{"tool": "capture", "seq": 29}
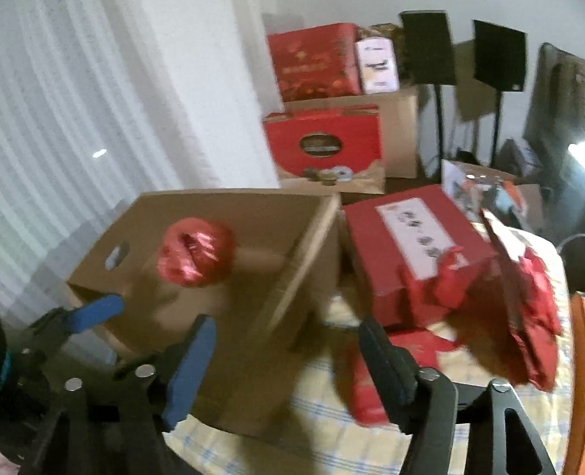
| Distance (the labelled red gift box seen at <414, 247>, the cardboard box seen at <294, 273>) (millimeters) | 108 |
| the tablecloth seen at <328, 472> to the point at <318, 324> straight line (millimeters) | 162 |
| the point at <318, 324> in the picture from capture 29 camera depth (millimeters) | 282 |
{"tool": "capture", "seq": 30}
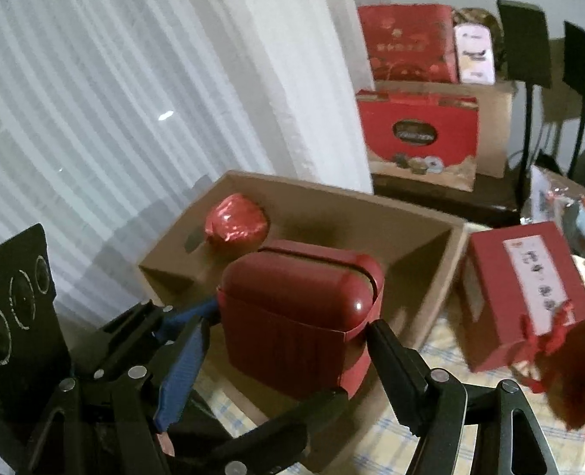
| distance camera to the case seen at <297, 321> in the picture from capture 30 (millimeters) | 107 |
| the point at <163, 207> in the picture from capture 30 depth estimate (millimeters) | 458 |
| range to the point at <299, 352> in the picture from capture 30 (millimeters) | 111 |
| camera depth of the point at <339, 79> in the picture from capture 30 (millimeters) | 455 |
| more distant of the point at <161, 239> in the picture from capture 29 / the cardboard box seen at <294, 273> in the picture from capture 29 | point at <161, 239> in the picture from capture 29 |
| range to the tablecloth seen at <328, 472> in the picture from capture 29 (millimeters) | 168 |
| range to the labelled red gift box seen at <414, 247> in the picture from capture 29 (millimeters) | 216 |
